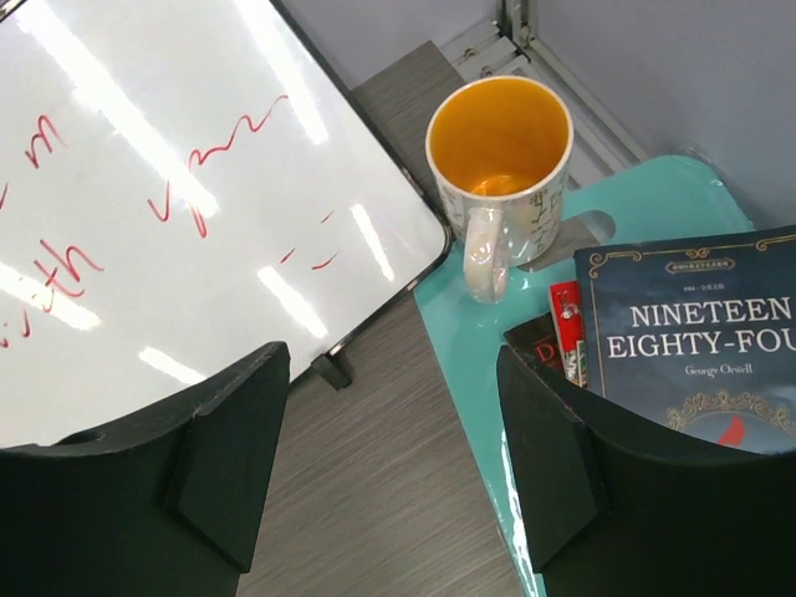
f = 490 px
Report x, y, z in millimeters for the mug handle, relative to the camera, with axes x right, y down, z forward.
[51, -33, 290]
